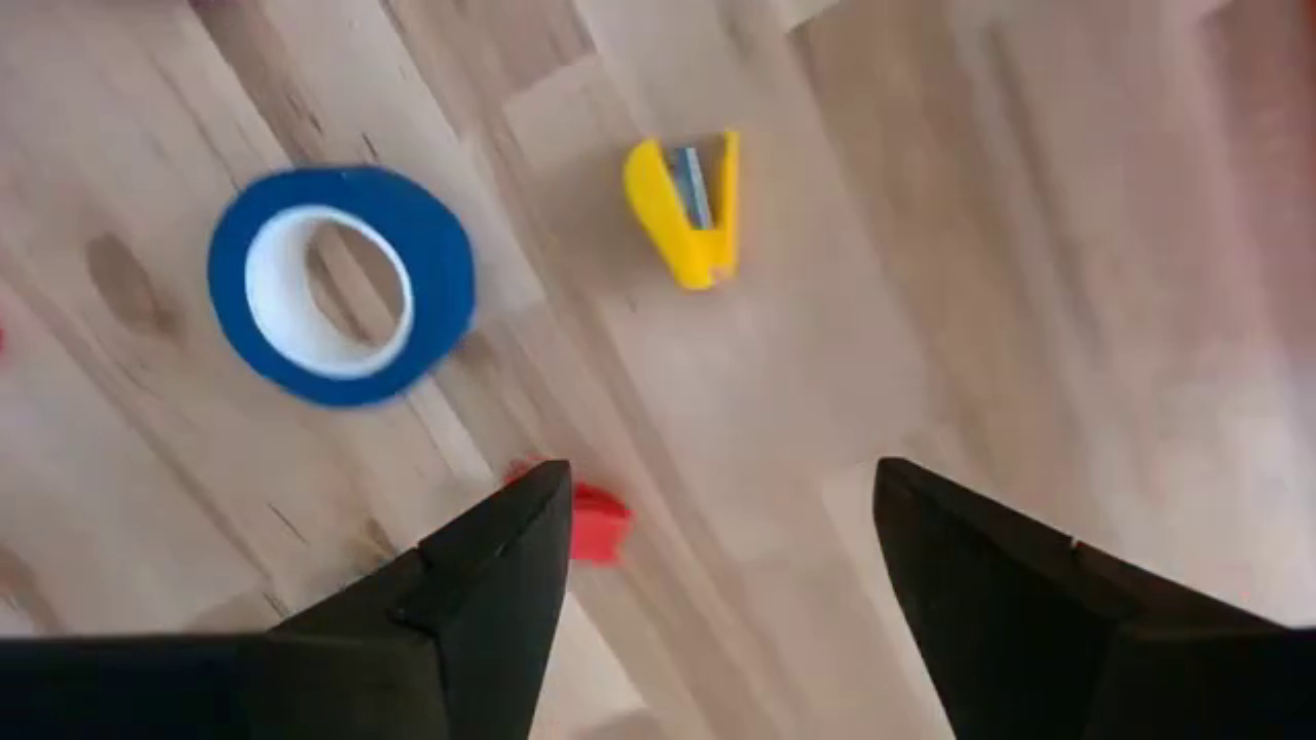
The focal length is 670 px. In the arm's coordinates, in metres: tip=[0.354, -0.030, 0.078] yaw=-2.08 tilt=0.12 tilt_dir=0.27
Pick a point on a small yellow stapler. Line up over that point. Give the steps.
Small yellow stapler: at (687, 223)
Where the gripper would land: (728, 349)
Offset right in the picture ≈ -0.012 m
Offset up in the picture ≈ 0.037 m
Picture right, in the arm's axes = (cos(yaw), sin(yaw)) = (cos(-2.08), sin(-2.08)) = (-0.487, -0.873)
Picture up, in the arm's axes = (-sin(yaw), cos(yaw)) = (0.873, -0.487)
Move = offset right × picture right + offset up × picture up = -0.012 × (-0.487, -0.873) + 0.037 × (0.873, -0.487) = (0.038, -0.008) m
Goal = tip + move = (0.354, -0.030) + (0.038, -0.008) = (0.392, -0.038) m
Distance to move = √(0.038² + (-0.008)²) = 0.039 m
Lined up before moving (within 0.02 m)? 0.039 ≥ 0.02, so no
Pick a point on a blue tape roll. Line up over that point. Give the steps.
Blue tape roll: at (336, 371)
Where the gripper would land: (728, 349)
Offset right in the picture ≈ -0.103 m
Offset up in the picture ≈ -0.002 m
Picture right, in the arm's axes = (cos(yaw), sin(yaw)) = (cos(-2.08), sin(-2.08)) = (-0.487, -0.873)
Picture up, in the arm's axes = (-sin(yaw), cos(yaw)) = (0.873, -0.487)
Move = offset right × picture right + offset up × picture up = -0.103 × (-0.487, -0.873) + (-0.002) × (0.873, -0.487) = (0.048, 0.091) m
Goal = tip + move = (0.354, -0.030) + (0.048, 0.091) = (0.402, 0.061) m
Distance to move = √(0.048² + 0.091²) = 0.103 m
Lined up before moving (within 0.02 m)? 0.103 ≥ 0.02, so no
